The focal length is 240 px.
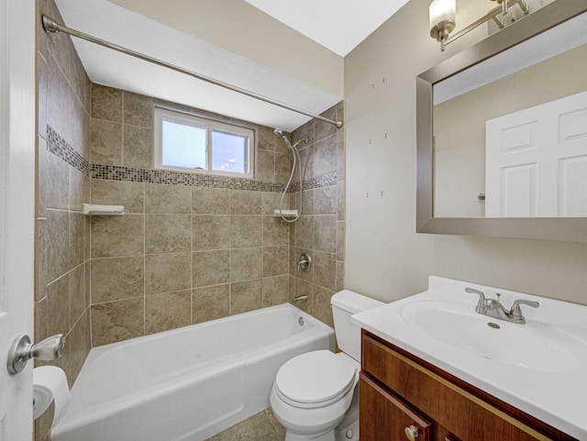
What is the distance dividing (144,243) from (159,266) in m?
0.20

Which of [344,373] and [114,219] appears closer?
[344,373]

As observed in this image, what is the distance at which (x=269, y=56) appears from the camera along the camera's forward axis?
1.42m

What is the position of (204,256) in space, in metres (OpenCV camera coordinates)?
(-0.73, 0.30, 1.97)

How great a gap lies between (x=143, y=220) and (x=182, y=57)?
1.11 metres

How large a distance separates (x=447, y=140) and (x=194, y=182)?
1.72 meters

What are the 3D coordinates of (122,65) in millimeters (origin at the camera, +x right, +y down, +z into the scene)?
(-998, -904, 1387)

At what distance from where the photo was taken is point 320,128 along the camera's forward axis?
6.55 ft

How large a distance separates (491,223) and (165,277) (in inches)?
79.5

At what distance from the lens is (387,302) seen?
4.69 ft

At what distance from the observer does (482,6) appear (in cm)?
103

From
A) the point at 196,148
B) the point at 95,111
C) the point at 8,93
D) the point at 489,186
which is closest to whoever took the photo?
the point at 8,93

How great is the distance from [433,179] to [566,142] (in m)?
0.43

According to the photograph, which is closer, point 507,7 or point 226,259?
point 507,7

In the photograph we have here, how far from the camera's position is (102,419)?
1.04 meters

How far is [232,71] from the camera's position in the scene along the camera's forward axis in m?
1.46

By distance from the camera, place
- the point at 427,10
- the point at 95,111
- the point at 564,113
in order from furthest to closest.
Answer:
1. the point at 95,111
2. the point at 427,10
3. the point at 564,113

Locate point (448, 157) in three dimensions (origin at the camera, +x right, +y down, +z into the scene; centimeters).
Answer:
(72, -29, 111)

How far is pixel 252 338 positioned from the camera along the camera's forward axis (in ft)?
6.93

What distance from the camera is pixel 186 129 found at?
1.99 metres

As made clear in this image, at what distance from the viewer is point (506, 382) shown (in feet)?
1.80

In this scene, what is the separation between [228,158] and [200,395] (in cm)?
174

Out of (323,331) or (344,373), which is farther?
(323,331)
